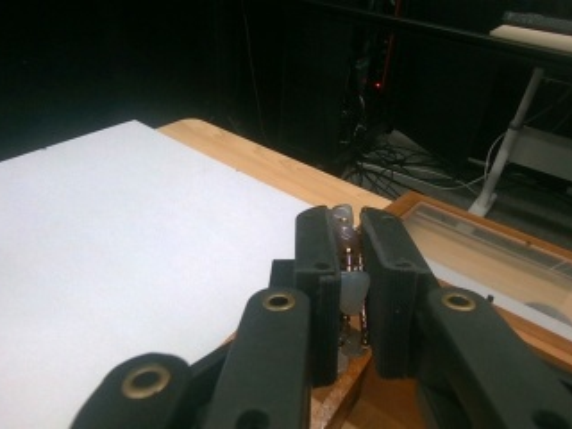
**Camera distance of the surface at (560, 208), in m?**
Approximately 1.699 m.

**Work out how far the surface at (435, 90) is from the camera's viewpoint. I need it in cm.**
Around 174.9 cm.

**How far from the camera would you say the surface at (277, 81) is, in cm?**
The surface at (277, 81) sits about 162.2 cm away.

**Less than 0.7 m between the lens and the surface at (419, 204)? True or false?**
true

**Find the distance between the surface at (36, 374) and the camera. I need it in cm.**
Depth: 24.7 cm.

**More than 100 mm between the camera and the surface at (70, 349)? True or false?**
true

